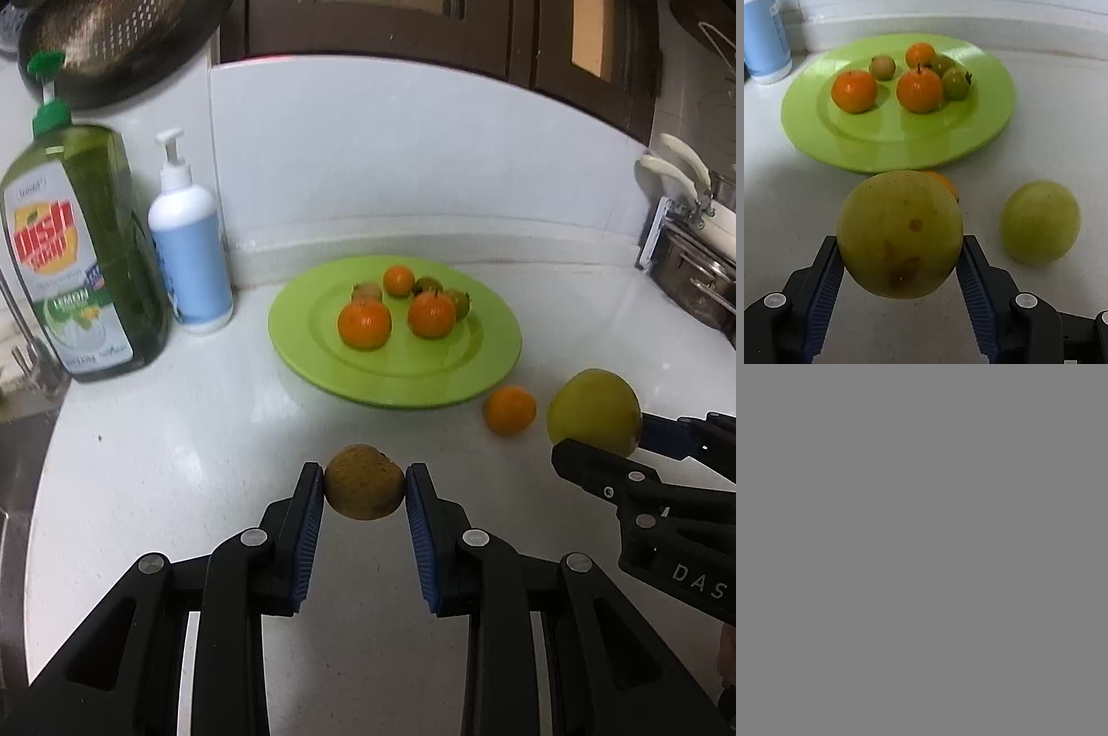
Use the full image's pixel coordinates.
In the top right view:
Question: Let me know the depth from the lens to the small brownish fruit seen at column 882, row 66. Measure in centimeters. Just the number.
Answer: 29.7

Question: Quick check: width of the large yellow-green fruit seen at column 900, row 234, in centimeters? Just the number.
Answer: 4.5

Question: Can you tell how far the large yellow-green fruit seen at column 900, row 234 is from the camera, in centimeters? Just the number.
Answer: 9.4

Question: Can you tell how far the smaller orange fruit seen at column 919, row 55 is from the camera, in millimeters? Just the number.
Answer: 297

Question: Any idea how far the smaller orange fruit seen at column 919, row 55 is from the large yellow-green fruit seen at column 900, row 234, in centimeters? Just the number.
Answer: 24.3

